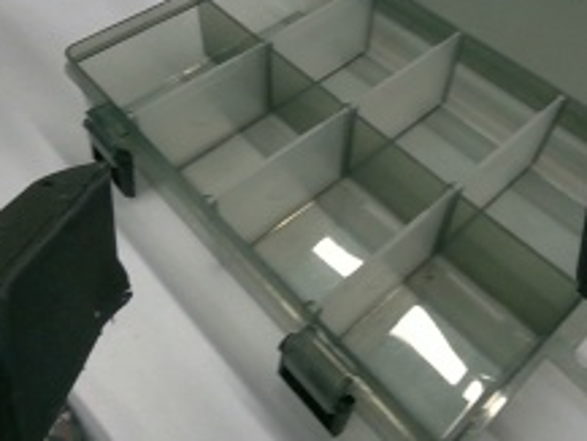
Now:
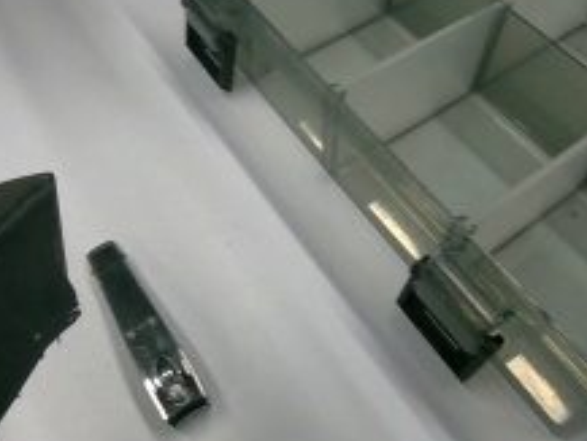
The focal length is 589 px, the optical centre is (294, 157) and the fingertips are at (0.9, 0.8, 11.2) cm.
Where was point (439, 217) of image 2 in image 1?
[294, 303]
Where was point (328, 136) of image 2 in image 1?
[213, 235]
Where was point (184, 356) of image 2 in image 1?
out of view
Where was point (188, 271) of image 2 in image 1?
[100, 365]
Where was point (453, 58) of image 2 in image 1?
[318, 154]
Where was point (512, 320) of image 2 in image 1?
[354, 385]
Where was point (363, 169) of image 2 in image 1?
[241, 262]
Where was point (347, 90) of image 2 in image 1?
[219, 200]
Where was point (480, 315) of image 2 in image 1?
[331, 382]
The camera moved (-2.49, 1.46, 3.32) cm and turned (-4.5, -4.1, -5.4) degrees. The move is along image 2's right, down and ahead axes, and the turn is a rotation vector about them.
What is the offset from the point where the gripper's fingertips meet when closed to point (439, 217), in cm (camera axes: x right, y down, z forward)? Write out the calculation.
Same point in image 1: (294, 303)
Lens distortion: small
With the camera's turn undone = (294, 303) rotated by (4.5, 4.1, 5.4) degrees = (324, 256)
Shift in x = 324 - 439 = -115 px
Pixels from centre = 324 - 294 = 30 px
Depth = (focal length × move right - pixels from centre × move ahead) / shift = (589 × (-2.49) - 30 × 3.32) / (-115) = (-1466.61 - 99.6) / (-115) = -1566.21 / (-115) = 13.6 cm
Right of the camera = (x - centre x) × depth / focal length = (439 - 294) × 13.6 / 589 = 3.3 cm
Down from the camera = (y - centre y) × depth / focal length = (217 - 157) × 13.6 / 589 = 1.4 cm
From the fingertips = (right, down, depth) - fingertips = (3.3, 1.4, 13.6) - (0.9, 0.8, 11.2) = (2.4, 0.6, 2.4) cm
Between the fingers? no
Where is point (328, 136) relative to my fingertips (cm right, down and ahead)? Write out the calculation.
Same point in image 1: (213, 235)
Lens distortion: small
With the camera's turn undone = (213, 235) rotated by (4.5, 4.1, 5.4) degrees = (251, 182)
Shift in x = 251 - 328 = -77 px
Pixels from centre = 251 - 294 = -43 px
Depth = (focal length × move right - pixels from centre × move ahead) / shift = (589 × (-2.49) - (-43) × 3.32) / (-77) = (-1466.61 - (-142.76)) / (-77) = -1323.85 / (-77) = 17.2 cm
Right of the camera = (x - centre x) × depth / focal length = (328 - 294) × 17.2 / 589 = 1.0 cm
Down from the camera = (y - centre y) × depth / focal length = (136 - 157) × 17.2 / 589 = -0.6 cm
From the fingertips = (right, down, depth) - fingertips = (1.0, -0.6, 17.2) - (0.9, 0.8, 11.2) = (0.1, -1.4, 6.0) cm
Between the fingers? no
